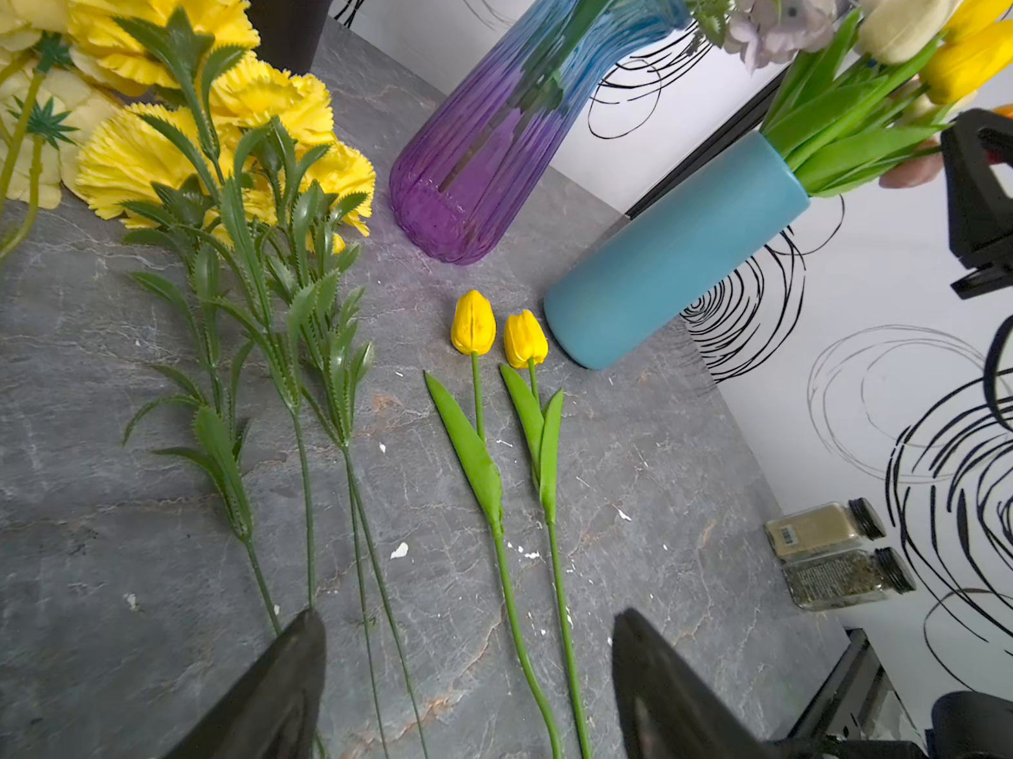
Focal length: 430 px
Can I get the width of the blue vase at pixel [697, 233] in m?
0.083
